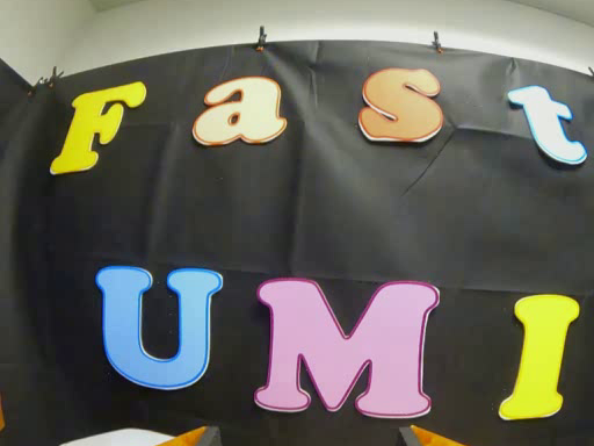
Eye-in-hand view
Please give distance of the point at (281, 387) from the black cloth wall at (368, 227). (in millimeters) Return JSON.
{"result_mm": 389}

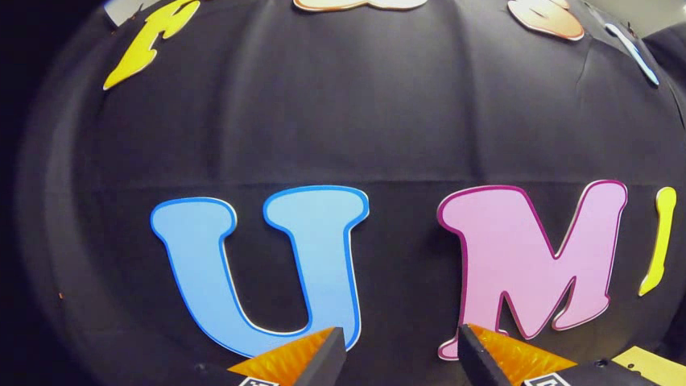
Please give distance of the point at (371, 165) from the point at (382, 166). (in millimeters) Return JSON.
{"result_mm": 13}

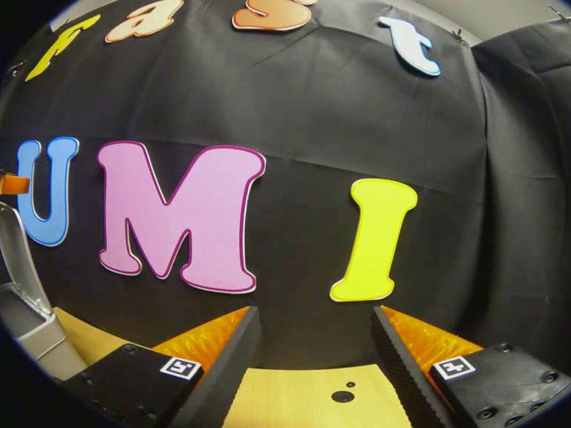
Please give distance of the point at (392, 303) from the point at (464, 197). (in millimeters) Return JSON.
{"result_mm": 352}

